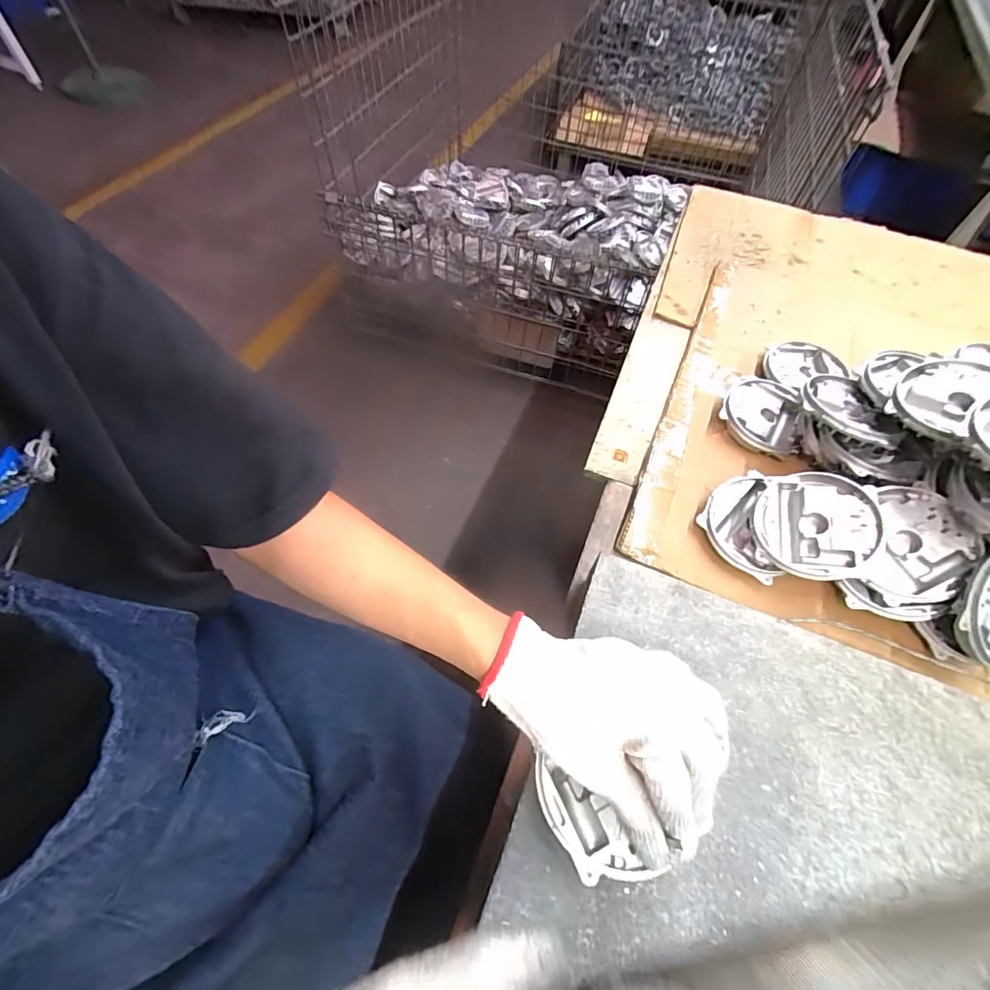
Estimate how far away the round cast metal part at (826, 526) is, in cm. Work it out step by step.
Edges: (751, 526), (883, 526)
Actual size ≈ 13.0 cm
Size in pixels = 883 − 751 = 132 px
Focal length ≈ 470 px
Depth = focal length × actual size / size in pixels = 470 × 13.0 / 132 = 46.3 cm
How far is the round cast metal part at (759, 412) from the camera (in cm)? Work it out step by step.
Edges: (759, 377), (759, 453)
Actual size ≈ 9.6 cm
Size in pixels = 453 − 377 = 76 px
Depth = focal length × actual size / size in pixels = 470 × 9.6 / 76 = 59.4 cm
